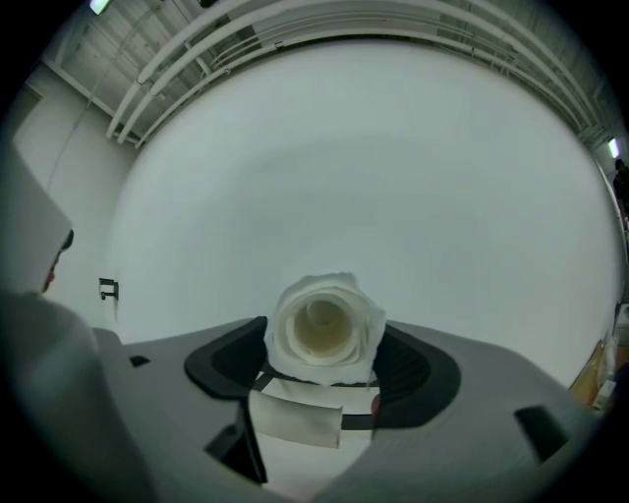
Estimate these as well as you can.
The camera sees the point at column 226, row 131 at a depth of 31.4 cm.
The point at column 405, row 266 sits 21.3 cm from the camera.
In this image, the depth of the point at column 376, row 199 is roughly 24.1 cm.
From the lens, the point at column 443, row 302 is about 18.5 cm away.
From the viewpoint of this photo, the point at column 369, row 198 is 24.4 cm away.
